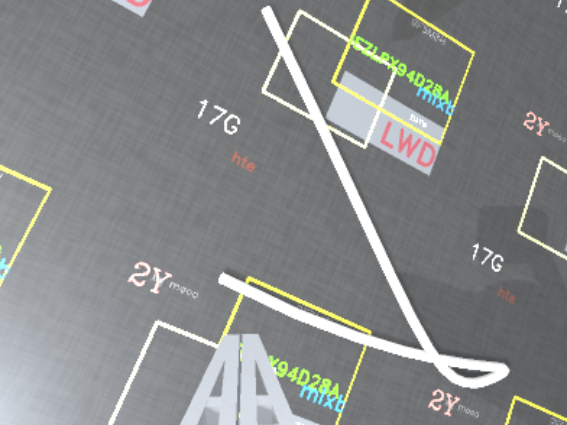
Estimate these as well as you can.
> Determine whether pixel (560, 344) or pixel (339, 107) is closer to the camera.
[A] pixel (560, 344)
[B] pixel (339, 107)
B
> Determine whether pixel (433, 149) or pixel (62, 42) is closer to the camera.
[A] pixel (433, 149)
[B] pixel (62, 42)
B
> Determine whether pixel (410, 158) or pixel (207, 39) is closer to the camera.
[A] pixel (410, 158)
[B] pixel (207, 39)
B
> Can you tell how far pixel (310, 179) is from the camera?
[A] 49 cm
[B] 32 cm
B
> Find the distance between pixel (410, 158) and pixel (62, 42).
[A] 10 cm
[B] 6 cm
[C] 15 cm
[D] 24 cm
D
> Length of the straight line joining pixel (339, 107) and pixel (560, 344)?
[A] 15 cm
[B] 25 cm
B
